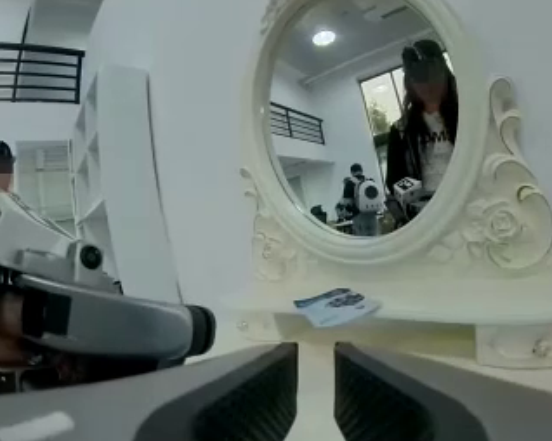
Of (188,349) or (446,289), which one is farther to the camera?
(446,289)

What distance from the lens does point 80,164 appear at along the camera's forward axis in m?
1.42

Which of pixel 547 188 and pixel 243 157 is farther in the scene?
pixel 243 157

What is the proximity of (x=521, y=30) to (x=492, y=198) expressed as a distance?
292 millimetres

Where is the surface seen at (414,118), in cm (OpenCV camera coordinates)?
(24.8, -18.8, 41.6)

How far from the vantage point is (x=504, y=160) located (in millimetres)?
301

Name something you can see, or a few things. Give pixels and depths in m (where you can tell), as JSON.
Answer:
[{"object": "small drawer shelf", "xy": [526, 334], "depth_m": 0.222}, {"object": "oval mirror", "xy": [358, 125]}]

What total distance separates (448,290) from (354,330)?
0.673 ft

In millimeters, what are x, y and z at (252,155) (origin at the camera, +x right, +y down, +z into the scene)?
(-61, -163, 651)

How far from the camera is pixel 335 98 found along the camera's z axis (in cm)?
53.1

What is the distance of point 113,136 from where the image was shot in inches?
42.37

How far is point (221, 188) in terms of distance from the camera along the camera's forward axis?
849mm

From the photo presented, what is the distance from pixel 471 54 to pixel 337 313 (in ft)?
1.57

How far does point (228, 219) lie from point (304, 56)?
0.53 metres

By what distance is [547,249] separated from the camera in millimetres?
272

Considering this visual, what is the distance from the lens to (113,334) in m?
0.09

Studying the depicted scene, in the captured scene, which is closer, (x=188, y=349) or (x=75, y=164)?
(x=188, y=349)

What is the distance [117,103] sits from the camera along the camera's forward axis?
43.09 inches
